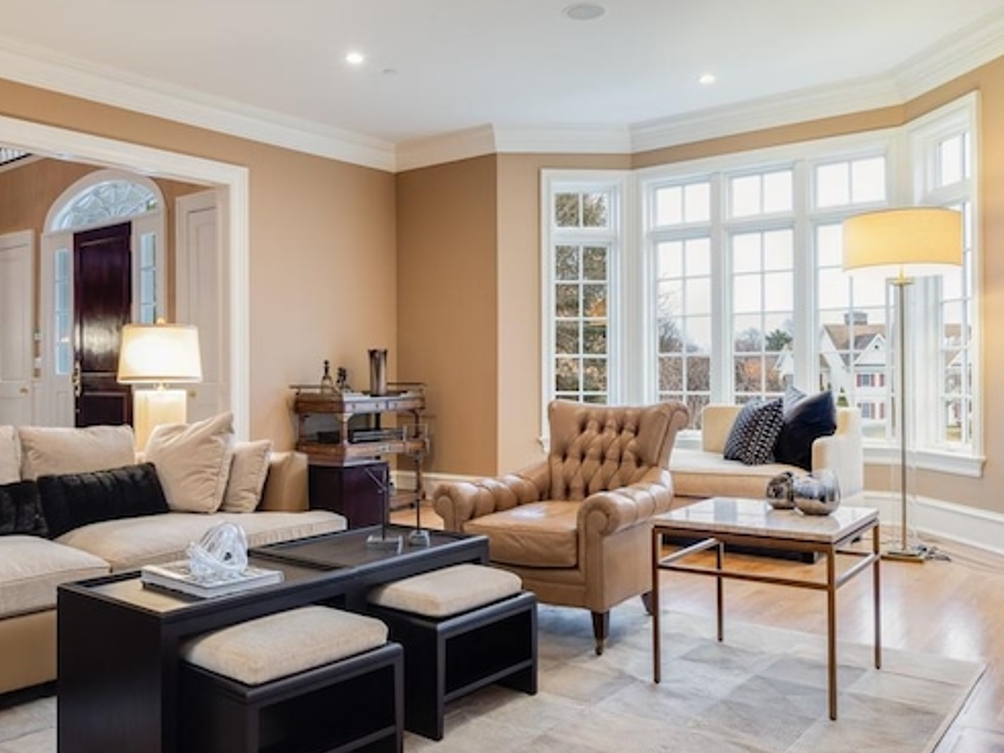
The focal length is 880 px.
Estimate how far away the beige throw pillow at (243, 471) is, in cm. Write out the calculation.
Opposite edges: (254, 440), (239, 513)
Physical size ≈ 34.4 cm
Apparent size = √((254 − 239)² + (513 − 440)²) = 75 px
Distance = focal length × physical size / apparent size = 880 × 34.4 / 75 = 403.6 cm
